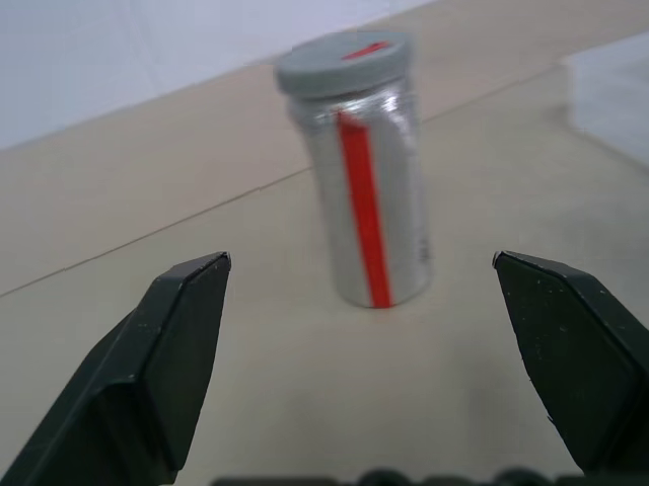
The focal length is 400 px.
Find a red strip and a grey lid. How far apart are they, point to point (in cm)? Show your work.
Red strip: pixel (355, 136), depth: about 16.3 cm
Grey lid: pixel (341, 63), depth: about 15.5 cm
Gap across the image: about 2.7 cm
Depth gap = 16.3 - 15.5 = 0.8 cm
Straight-line distance = sqrt(gap across the image^2 + depth gap^2) = sqrt(2.7^2 + 0.8^2) = 2.8 cm
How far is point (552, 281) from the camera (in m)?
0.080
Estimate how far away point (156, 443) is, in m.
0.064
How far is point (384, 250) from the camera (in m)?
0.200
